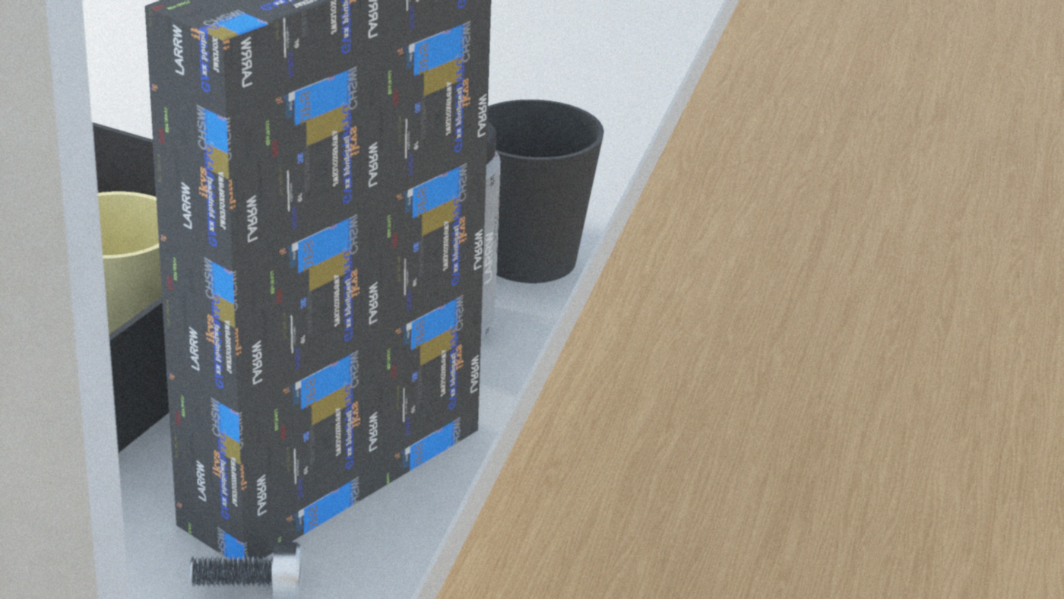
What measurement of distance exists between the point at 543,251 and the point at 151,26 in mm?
428

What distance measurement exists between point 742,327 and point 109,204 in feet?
4.33

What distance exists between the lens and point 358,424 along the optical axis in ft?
3.62

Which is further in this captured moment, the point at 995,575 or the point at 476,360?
the point at 995,575

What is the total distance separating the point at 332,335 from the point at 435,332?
0.08m

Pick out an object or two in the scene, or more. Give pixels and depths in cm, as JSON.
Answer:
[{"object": "cup", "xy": [543, 185], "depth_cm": 129.5}]

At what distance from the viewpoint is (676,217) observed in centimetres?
270.4

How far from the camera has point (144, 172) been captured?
1346 mm

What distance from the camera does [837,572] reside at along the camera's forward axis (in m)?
2.07

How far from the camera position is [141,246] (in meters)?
1.27

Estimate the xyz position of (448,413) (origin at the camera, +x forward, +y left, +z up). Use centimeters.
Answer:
(116.3, 4.8, -6.5)

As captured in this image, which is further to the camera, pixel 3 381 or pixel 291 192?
pixel 291 192

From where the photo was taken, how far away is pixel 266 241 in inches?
39.07

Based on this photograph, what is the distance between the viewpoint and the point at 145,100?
1557mm

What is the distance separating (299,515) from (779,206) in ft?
5.66

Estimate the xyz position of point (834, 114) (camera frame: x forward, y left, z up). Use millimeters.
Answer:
(2995, -442, 270)

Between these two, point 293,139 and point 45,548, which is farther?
point 293,139

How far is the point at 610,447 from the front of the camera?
224.1 centimetres
